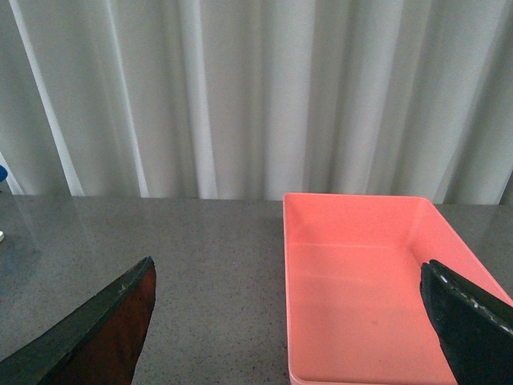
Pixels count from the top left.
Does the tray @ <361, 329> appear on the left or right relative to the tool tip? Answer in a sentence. With the gripper as reference, the tray @ <361, 329> sits to the right.
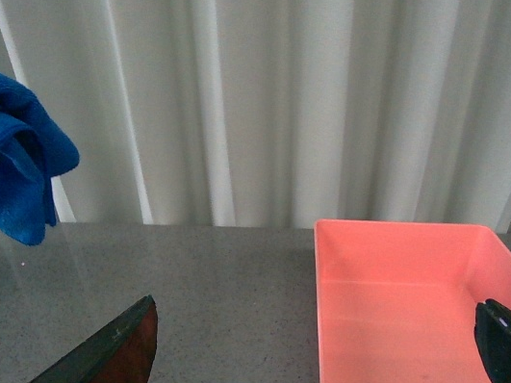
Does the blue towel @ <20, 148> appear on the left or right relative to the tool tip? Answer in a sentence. With the gripper as reference, the blue towel @ <20, 148> sits to the left.
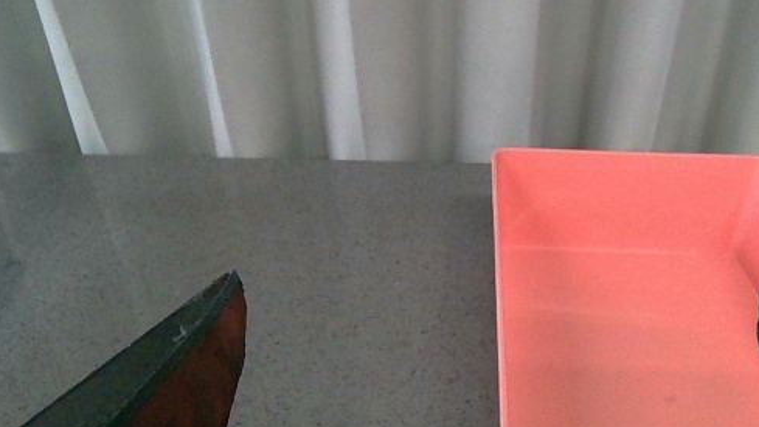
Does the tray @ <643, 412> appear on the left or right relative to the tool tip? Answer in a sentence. With the gripper as reference, the tray @ <643, 412> sits to the right.
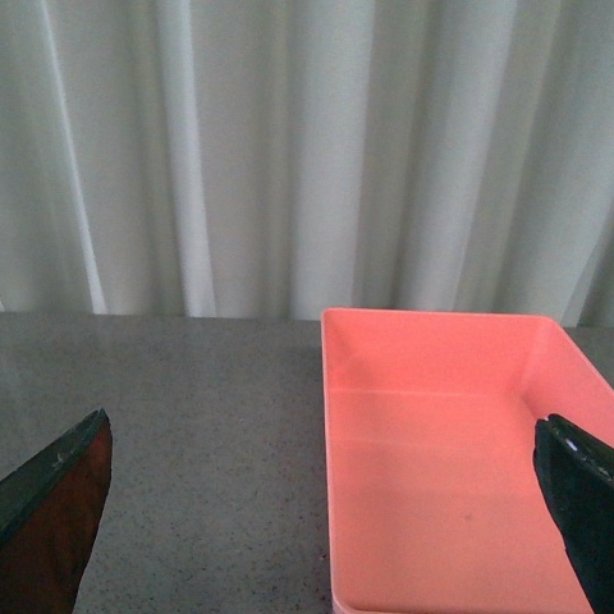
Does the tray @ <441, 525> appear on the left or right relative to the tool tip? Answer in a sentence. With the gripper as reference, the tray @ <441, 525> sits to the right.
